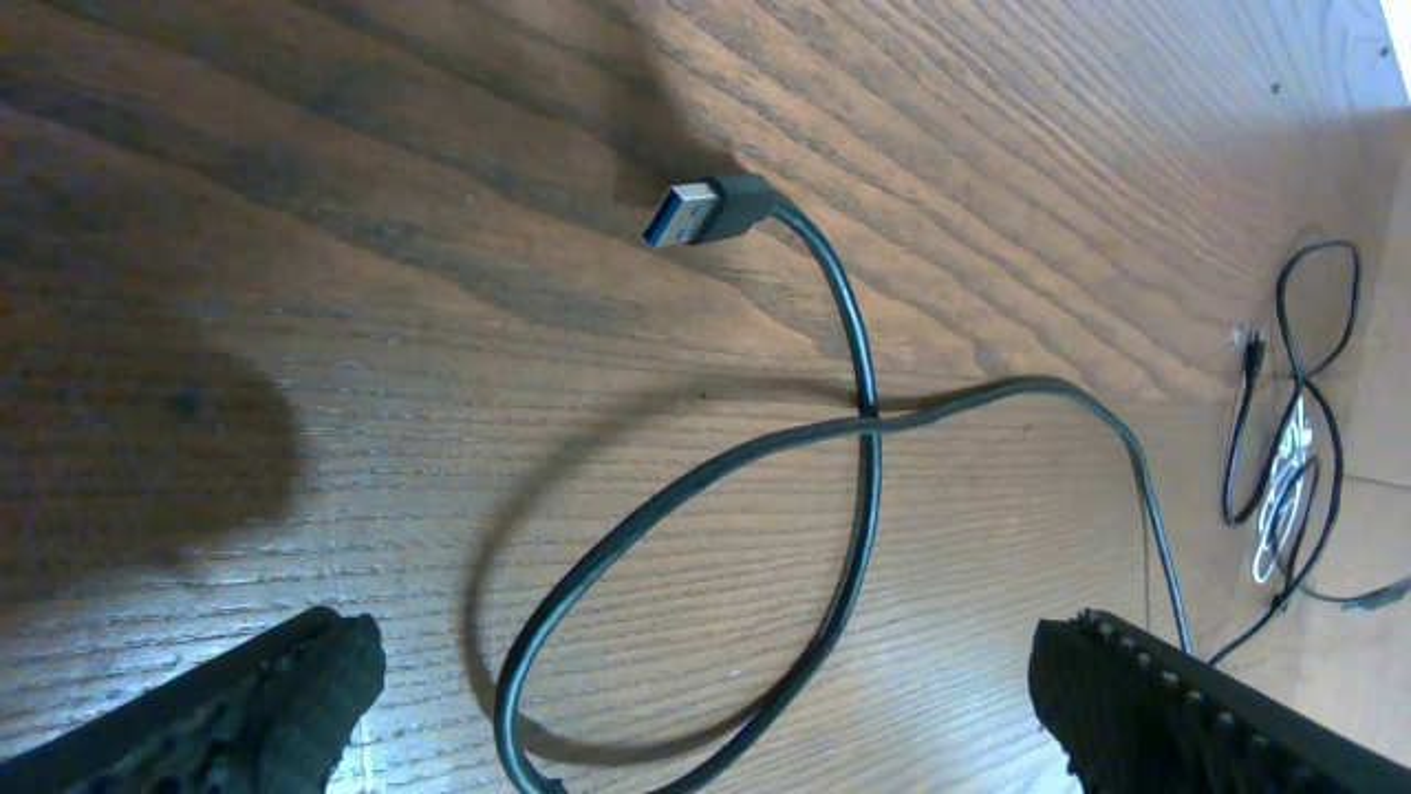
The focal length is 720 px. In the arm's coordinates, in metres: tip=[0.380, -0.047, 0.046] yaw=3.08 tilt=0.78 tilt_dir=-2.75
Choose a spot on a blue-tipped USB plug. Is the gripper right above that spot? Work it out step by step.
Blue-tipped USB plug: at (713, 208)
Spot straight below the gripper: (507, 540)
Gap right in the picture: about 0.037 m
Gap up in the picture: about 0.063 m
Picture right, in the arm's axes = (cos(yaw), sin(yaw)) = (cos(3.08), sin(3.08)) = (-0.998, 0.062)
Picture up, in the arm's axes = (-sin(yaw), cos(yaw)) = (-0.062, -0.998)
Move = gap right * picture right + gap up * picture up = 0.037 * (-0.998, 0.062) + 0.063 * (-0.062, -0.998) = (-0.041, -0.061) m
Goal = tip + move = (0.380, -0.047) + (-0.041, -0.061) = (0.339, -0.108) m
Length of the move = sqrt((-0.041)^2 + (-0.061)^2) = 0.073 m
Lined up (within 0.02 m)? 0.073 >= 0.02, so no
